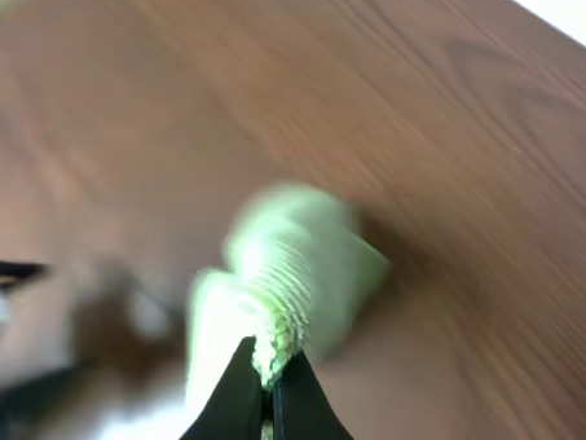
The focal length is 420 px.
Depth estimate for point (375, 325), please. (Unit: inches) 15.4 in
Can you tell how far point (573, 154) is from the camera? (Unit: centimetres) 43.5 cm
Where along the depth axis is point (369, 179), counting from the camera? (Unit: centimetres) 44.3 cm
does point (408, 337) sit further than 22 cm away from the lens Yes
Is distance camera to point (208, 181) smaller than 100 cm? Yes
